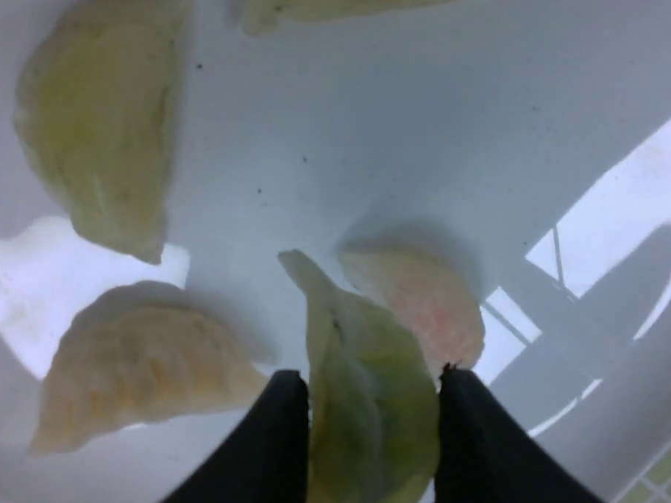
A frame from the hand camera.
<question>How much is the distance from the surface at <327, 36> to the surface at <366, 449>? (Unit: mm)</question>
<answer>91</answer>
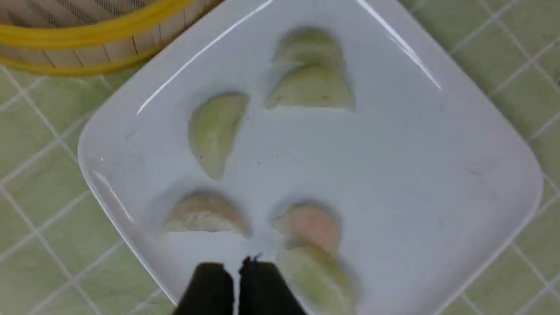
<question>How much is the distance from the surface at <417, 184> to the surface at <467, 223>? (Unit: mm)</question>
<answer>40</answer>
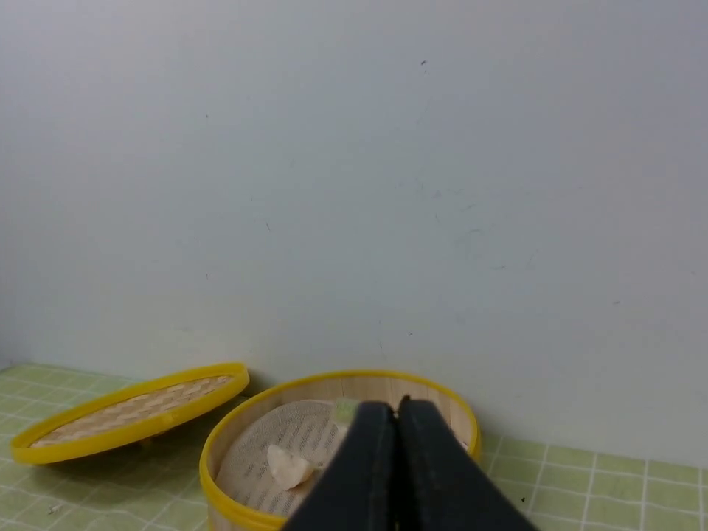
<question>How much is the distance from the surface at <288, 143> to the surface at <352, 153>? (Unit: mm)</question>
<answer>76</answer>
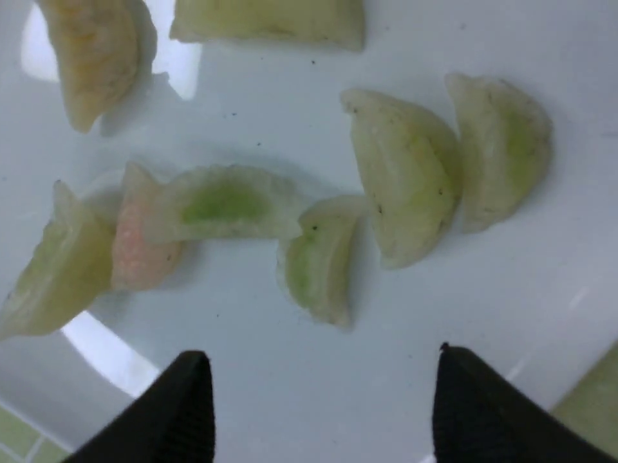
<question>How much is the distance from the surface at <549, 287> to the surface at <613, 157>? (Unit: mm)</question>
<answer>44</answer>
